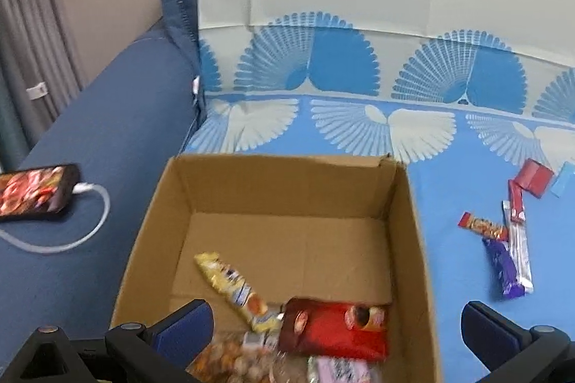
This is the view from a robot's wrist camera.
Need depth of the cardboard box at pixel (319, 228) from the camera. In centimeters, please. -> 49.7 centimeters
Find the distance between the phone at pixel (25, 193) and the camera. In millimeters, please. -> 323 millimeters
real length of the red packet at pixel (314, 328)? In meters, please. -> 0.110 meters
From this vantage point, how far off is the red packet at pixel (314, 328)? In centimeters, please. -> 38.5 centimeters
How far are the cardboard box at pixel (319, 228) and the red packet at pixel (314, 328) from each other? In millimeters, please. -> 150 millimeters
